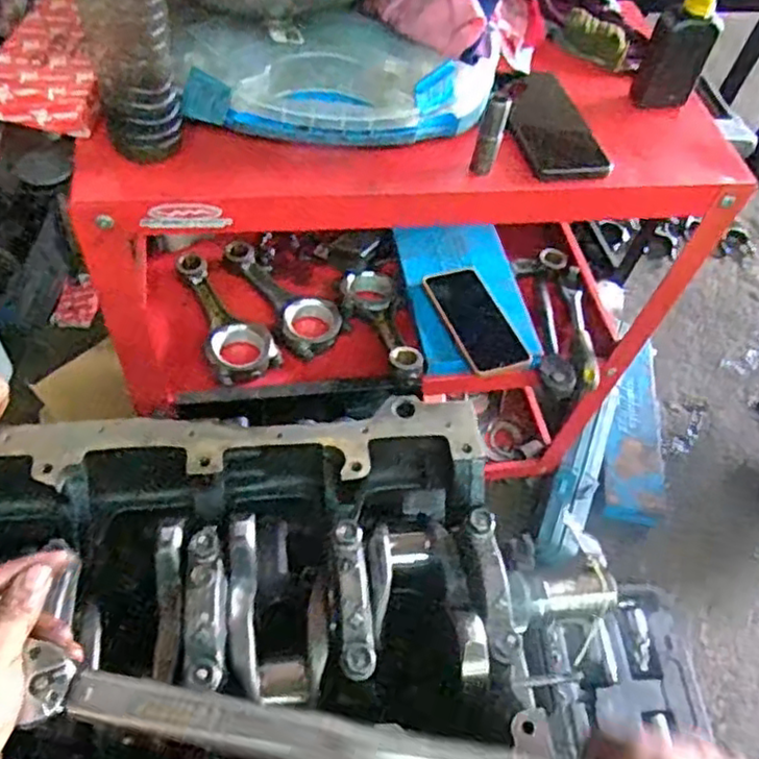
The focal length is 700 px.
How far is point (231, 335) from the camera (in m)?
0.896
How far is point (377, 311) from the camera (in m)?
0.879
